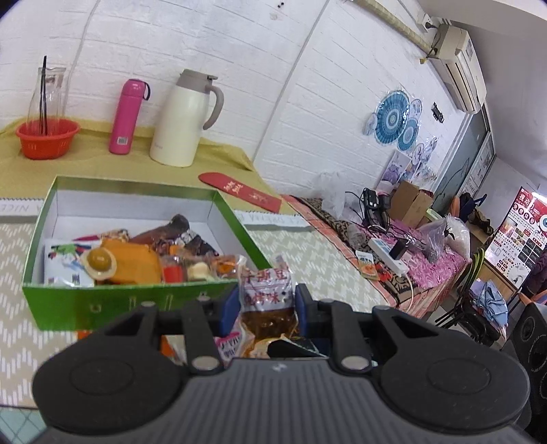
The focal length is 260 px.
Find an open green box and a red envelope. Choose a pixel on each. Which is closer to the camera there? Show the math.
Open green box: pixel (103, 304), depth: about 17.9 cm
Red envelope: pixel (239, 191), depth: about 64.4 cm
Comparison: 17.9 < 64.4
Closer to the camera: open green box
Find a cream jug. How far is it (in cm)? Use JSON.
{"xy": [185, 120], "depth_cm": 57.0}
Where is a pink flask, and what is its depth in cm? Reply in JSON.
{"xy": [128, 118], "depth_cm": 51.3}
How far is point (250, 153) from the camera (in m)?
0.873
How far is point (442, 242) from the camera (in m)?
1.153
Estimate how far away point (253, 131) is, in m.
0.827
